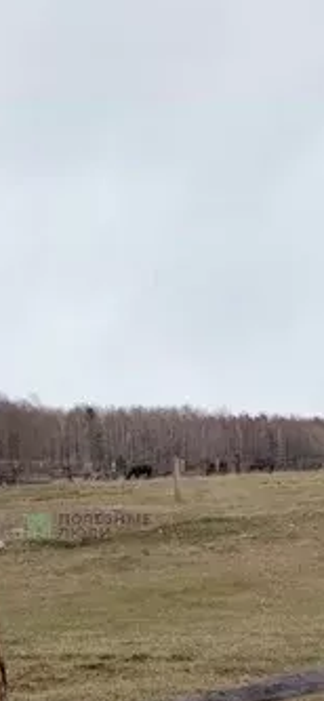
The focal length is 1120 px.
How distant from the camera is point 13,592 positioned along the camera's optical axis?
54.7 ft

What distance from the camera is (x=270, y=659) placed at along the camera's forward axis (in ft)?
32.4

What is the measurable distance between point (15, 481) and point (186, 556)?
42782mm

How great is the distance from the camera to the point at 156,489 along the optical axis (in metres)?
45.6

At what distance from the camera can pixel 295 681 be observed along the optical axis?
5.96m

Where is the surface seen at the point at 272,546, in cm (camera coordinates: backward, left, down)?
(-2234, -222, 391)

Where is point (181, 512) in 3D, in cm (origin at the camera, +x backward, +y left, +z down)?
(-3020, -55, 437)

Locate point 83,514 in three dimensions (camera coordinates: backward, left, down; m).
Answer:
(-29.21, 2.06, 4.30)

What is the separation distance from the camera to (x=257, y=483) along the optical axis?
166ft

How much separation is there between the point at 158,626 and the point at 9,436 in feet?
198

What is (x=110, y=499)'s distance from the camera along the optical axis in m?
38.9

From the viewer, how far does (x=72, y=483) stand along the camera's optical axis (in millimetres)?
57444

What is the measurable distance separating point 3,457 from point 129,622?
190ft

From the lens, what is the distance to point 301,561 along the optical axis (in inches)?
766

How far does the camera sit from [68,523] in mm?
27552

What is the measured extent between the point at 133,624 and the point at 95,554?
8675 millimetres
